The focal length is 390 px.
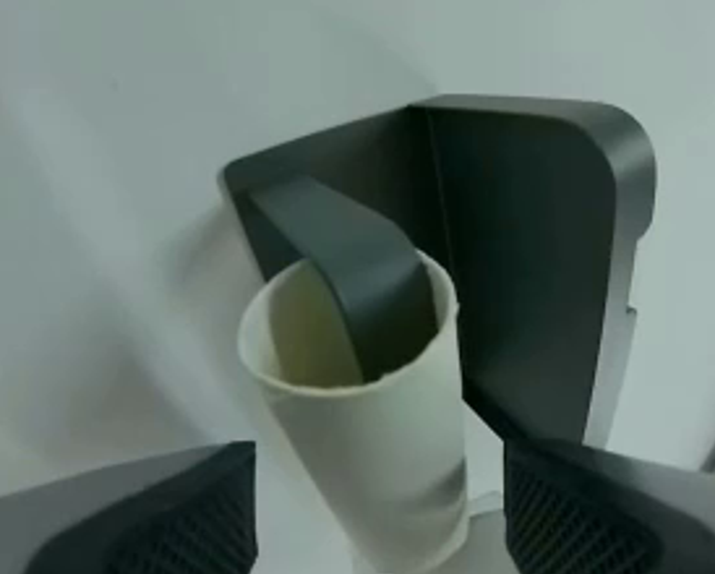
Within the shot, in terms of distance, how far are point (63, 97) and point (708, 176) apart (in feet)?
1.73

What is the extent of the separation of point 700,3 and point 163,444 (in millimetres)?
506

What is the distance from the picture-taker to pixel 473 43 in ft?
0.52

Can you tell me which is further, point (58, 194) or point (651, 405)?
point (651, 405)

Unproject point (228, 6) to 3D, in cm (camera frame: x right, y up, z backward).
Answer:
(-4.7, 9.7, -11.6)

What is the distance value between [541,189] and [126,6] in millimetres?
148

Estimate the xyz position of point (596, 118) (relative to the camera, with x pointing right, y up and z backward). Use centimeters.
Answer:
(6.1, 4.3, -8.6)

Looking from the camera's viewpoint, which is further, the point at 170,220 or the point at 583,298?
the point at 170,220

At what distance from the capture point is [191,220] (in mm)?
143

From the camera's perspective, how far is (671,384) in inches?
21.23

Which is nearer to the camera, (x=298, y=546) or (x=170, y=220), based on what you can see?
(x=170, y=220)

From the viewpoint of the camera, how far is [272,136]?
14.2 centimetres

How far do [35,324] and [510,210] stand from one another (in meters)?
0.18

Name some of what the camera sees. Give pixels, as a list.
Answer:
- bare cardboard tube (356, 405)

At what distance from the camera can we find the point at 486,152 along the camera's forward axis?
0.412 feet

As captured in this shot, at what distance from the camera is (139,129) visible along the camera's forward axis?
0.12 m

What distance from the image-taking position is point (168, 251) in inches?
5.69

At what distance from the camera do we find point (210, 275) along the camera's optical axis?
15.5 centimetres
